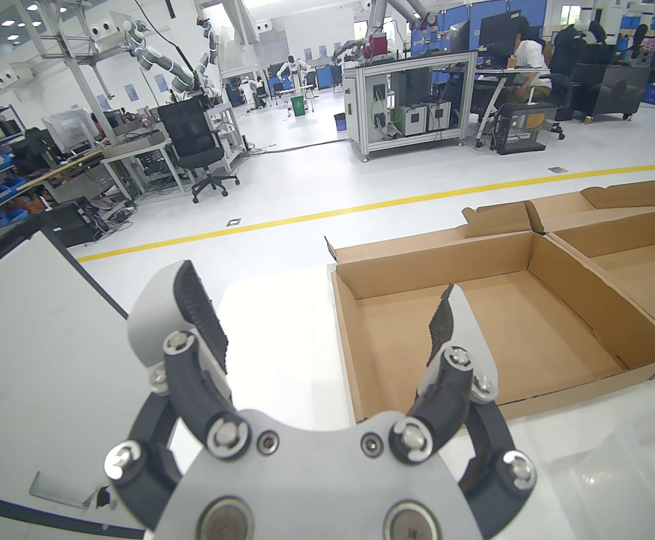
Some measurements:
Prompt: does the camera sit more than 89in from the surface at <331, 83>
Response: yes

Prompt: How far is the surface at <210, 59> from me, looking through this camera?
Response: 3.753m

